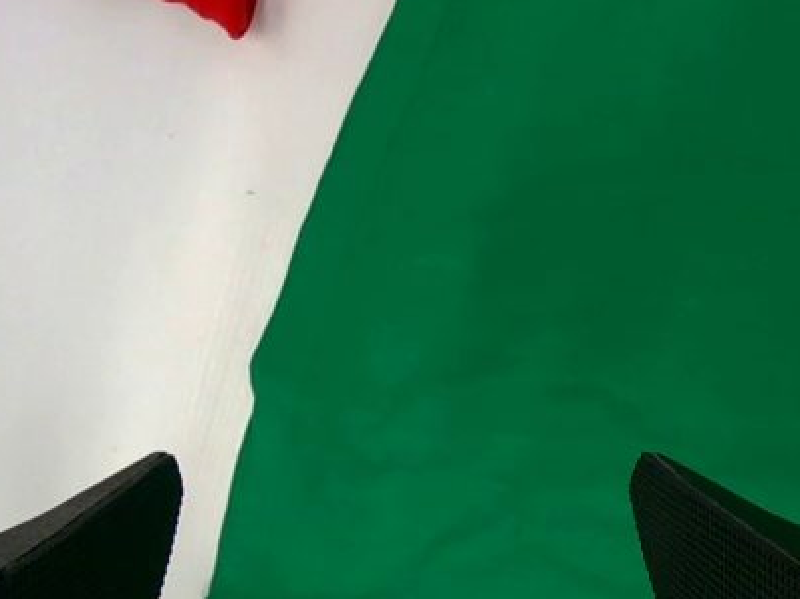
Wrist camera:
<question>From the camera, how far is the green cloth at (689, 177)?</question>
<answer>11.3 in</answer>
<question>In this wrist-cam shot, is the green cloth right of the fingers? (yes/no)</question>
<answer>Yes</answer>
